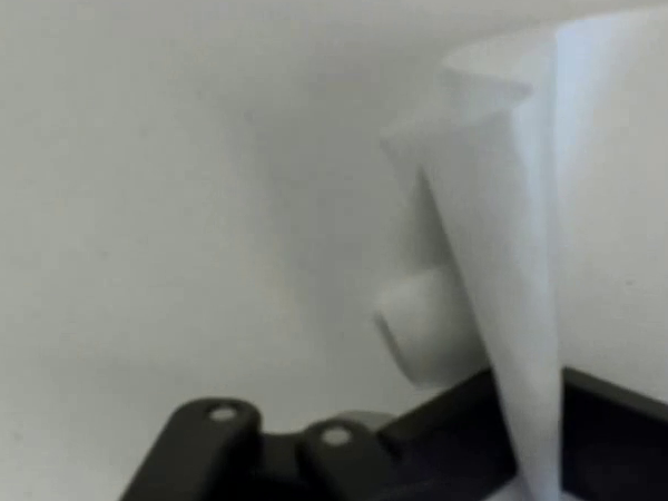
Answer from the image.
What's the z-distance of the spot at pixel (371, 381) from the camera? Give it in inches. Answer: 6.1 in
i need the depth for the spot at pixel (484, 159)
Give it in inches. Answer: 5.6 in
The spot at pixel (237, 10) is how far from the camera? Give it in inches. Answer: 6.0 in
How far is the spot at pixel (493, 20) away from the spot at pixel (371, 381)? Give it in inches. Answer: 2.8 in
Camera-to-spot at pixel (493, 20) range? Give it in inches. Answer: 5.9 in
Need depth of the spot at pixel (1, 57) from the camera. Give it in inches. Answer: 6.2 in
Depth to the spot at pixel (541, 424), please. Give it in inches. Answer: 5.5 in
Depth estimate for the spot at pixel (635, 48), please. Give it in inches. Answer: 5.7 in
